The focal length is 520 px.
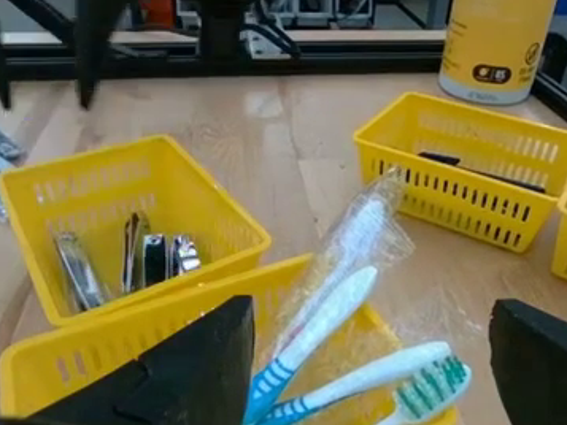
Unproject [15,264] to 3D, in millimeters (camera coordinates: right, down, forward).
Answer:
(-176, 34, 350)

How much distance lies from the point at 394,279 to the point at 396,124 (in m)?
0.160

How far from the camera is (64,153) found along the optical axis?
0.478 metres

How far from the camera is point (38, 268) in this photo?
0.255 metres

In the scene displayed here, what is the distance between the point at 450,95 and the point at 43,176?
17.60 inches

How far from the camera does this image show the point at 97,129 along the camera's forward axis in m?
0.515

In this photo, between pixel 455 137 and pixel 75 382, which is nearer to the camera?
pixel 75 382

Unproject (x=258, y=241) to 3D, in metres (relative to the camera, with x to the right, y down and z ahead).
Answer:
(-0.013, 0.016, 0.274)

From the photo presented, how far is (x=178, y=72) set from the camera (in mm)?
623

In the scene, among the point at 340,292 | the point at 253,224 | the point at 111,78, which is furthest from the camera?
the point at 111,78

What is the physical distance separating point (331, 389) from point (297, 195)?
0.231 meters

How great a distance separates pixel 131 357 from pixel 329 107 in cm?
38.8

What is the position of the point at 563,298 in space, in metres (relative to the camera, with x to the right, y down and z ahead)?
(0.182, 0.056, 0.320)

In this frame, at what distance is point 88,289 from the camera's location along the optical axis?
0.304 meters

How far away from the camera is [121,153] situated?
1.147 ft

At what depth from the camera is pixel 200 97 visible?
579 millimetres

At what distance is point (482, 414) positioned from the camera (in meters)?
0.255

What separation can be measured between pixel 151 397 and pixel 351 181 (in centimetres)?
38.4

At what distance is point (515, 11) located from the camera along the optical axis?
1.686 feet

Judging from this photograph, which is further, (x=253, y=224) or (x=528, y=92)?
(x=528, y=92)

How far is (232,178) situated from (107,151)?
4.81 inches

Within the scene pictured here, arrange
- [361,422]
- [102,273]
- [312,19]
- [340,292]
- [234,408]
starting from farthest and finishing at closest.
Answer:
[312,19] > [102,273] > [340,292] > [361,422] > [234,408]

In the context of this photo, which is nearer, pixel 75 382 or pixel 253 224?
pixel 75 382
